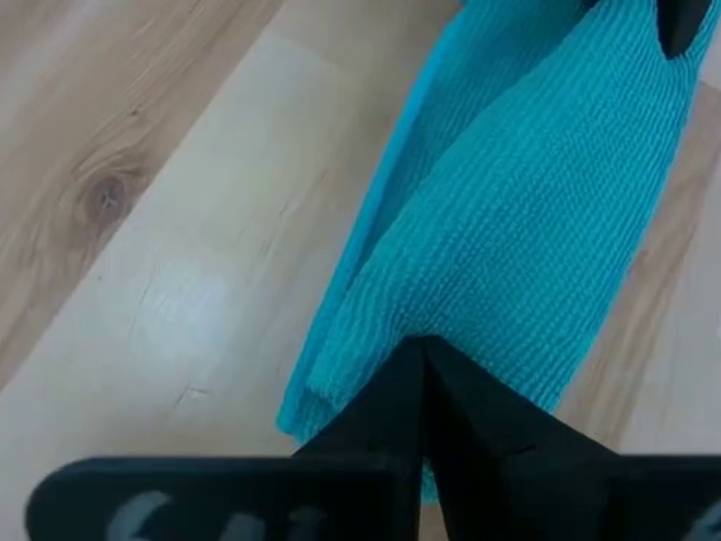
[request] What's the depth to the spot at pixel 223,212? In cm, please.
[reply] About 11.8 cm.
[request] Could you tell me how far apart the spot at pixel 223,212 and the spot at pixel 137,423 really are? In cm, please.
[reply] About 5.1 cm.
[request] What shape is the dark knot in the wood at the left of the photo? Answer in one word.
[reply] Round
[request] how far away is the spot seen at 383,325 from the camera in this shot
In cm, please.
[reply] About 10.0 cm.
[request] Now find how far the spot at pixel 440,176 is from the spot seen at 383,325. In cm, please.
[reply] About 3.4 cm.
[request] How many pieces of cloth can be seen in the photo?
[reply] Just one
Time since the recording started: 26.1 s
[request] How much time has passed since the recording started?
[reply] 26.1 seconds have passed since the recording started.
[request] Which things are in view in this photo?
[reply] A folded turquoise ribbed cloth, a pale wooden surface and black gripper parts are in view.
